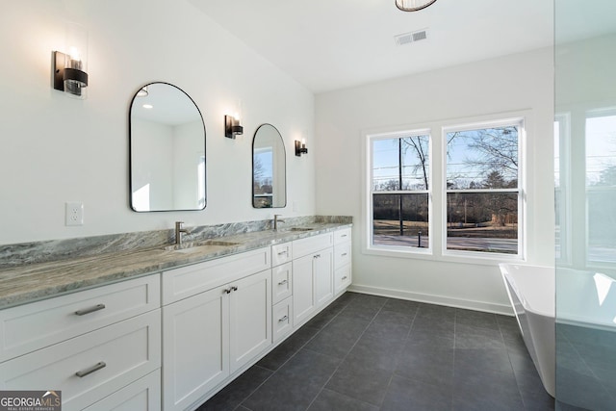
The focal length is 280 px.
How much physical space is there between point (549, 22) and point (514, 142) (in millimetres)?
1166

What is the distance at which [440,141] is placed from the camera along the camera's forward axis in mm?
3482

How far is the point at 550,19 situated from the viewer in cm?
250

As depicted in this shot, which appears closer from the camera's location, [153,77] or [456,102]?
[153,77]

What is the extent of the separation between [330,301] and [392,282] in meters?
0.91

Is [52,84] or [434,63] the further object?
[434,63]

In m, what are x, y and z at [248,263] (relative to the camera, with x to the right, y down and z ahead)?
(-0.43, 0.41, 2.04)

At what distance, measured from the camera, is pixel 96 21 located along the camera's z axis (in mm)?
1684

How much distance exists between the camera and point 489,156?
3.34 metres

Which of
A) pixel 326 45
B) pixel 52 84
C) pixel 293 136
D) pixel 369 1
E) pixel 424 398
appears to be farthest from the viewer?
pixel 293 136

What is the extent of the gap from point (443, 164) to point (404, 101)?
0.94 m

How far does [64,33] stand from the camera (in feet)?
5.05

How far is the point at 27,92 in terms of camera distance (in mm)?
1409

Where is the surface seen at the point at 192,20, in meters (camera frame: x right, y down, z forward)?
(-0.93, -1.50, 2.31)

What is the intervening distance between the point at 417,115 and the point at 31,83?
139 inches

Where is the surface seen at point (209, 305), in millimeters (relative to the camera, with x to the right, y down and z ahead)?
(-594, 603, 1712)

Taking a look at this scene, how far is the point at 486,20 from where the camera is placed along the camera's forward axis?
2510 millimetres

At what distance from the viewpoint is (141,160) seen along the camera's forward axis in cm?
192

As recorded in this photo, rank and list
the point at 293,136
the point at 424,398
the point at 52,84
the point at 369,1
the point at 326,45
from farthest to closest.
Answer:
the point at 293,136 → the point at 326,45 → the point at 369,1 → the point at 424,398 → the point at 52,84

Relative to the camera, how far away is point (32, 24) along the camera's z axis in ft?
4.70

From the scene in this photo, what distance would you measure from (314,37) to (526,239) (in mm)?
3065

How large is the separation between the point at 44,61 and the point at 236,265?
1.52 metres

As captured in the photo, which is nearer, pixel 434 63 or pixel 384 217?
pixel 434 63
